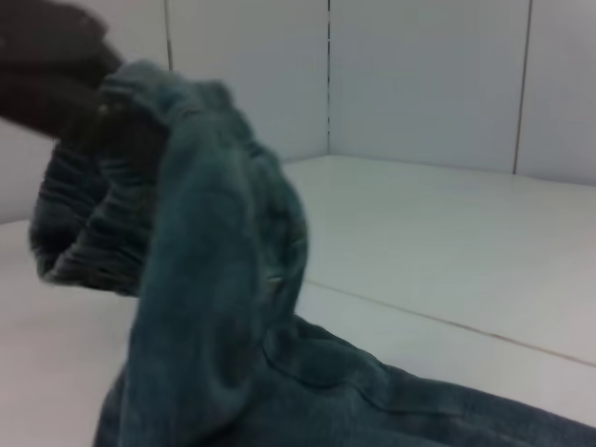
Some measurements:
How far away does the pale wall located at <420, 80> sit from the point where this was shot?
Answer:
1.055 m
Please report the distance between the lens and the spot at <516, 306>.
Answer:
0.458 m
Compute the norm of the vector from the spot at <46, 346> to the pale wall located at <420, 80>.
Answer:
0.839 m
